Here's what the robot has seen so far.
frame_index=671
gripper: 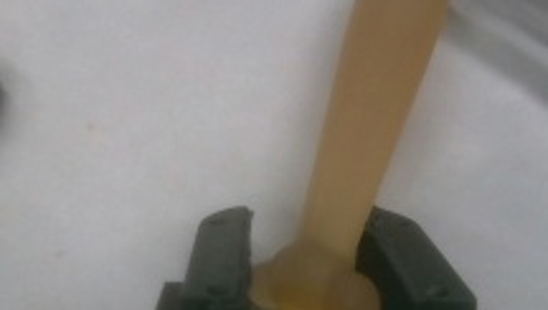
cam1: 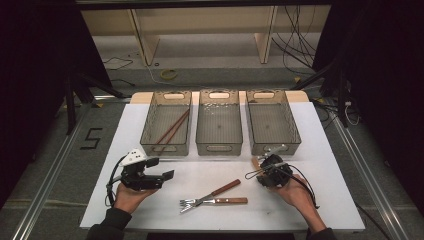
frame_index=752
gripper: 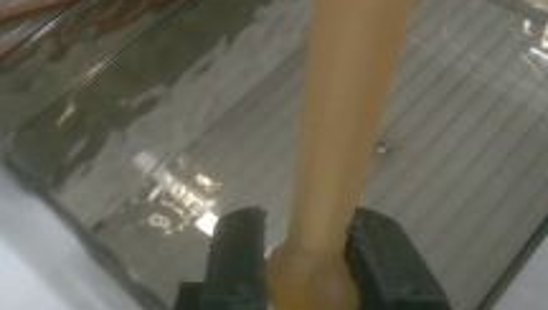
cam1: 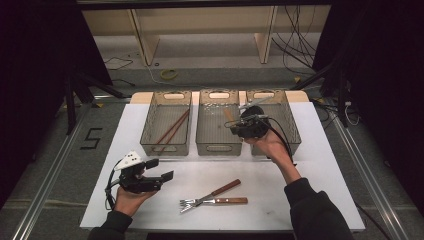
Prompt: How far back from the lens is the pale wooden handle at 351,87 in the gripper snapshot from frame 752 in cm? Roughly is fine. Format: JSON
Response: {"answer_cm": 8}

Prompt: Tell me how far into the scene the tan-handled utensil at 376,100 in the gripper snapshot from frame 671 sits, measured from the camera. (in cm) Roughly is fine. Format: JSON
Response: {"answer_cm": 8}

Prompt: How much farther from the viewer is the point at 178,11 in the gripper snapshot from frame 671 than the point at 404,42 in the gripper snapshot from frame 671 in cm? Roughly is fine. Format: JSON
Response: {"answer_cm": 4}

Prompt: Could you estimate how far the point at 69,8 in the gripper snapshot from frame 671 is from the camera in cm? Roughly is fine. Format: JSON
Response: {"answer_cm": 13}

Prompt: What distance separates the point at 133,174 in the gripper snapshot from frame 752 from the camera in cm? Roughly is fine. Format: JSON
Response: {"answer_cm": 25}

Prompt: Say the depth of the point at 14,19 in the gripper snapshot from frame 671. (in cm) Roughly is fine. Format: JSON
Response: {"answer_cm": 12}

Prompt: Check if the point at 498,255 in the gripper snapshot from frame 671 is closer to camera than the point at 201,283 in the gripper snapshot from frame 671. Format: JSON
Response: {"answer": false}

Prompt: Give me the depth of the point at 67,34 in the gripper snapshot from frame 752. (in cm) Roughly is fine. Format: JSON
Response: {"answer_cm": 23}

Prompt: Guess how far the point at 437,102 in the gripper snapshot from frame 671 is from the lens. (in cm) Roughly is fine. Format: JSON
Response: {"answer_cm": 12}

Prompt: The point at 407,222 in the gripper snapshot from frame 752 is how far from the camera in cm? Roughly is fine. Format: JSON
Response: {"answer_cm": 25}

